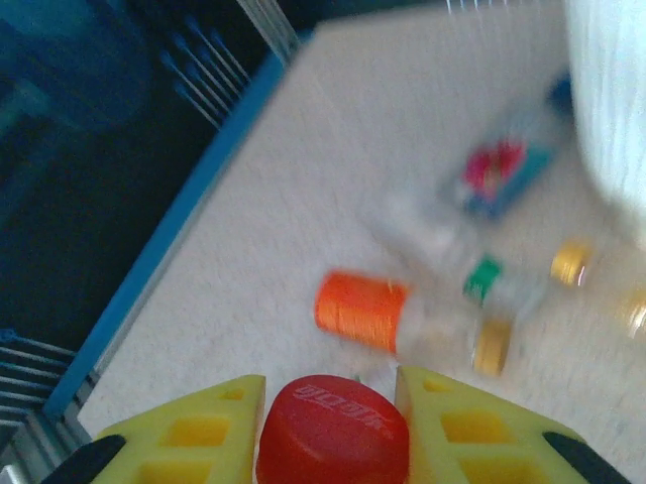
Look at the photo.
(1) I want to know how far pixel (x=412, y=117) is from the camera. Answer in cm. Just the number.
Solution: 46.7
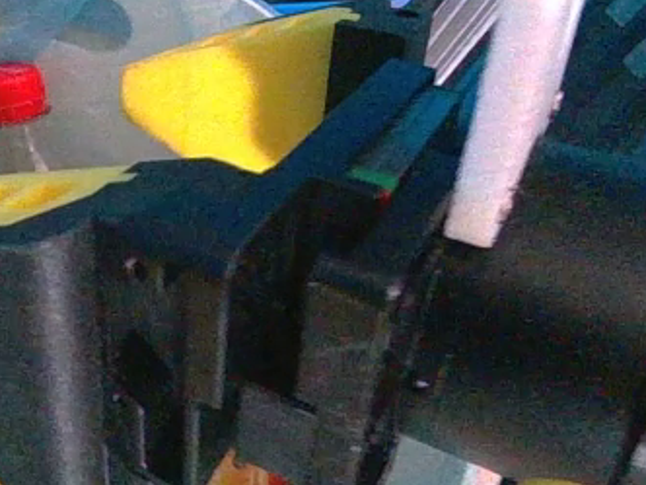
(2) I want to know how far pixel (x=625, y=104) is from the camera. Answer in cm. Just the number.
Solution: 68.7
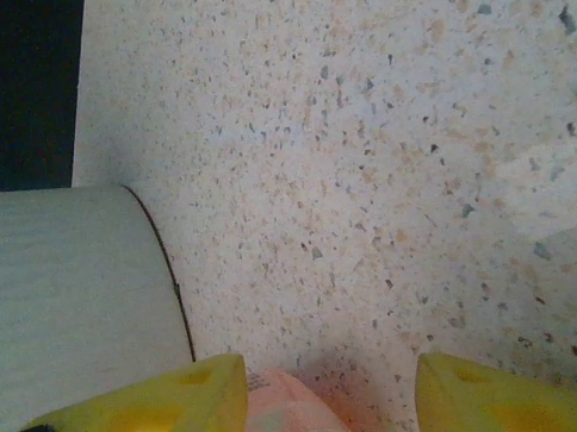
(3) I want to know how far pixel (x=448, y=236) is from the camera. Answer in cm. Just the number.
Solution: 10.1
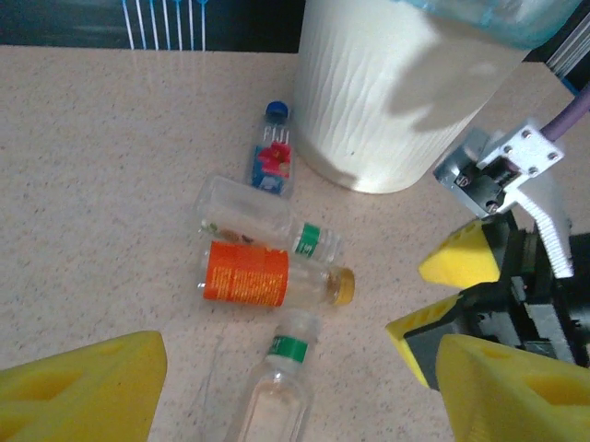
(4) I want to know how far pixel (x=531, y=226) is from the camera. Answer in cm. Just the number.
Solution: 50.9
